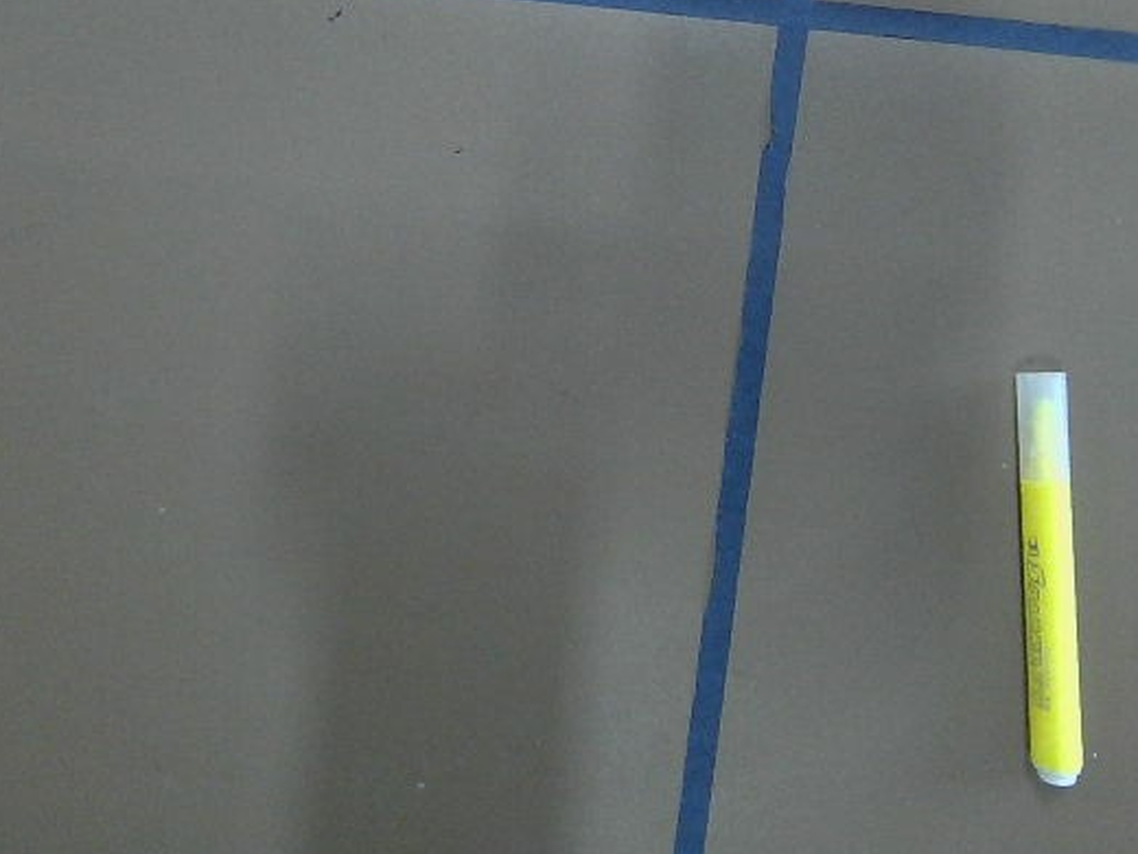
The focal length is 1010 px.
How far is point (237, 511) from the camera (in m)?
0.355
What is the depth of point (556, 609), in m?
0.348
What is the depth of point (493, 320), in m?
0.352
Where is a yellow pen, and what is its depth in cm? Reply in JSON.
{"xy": [1042, 393], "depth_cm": 33.6}
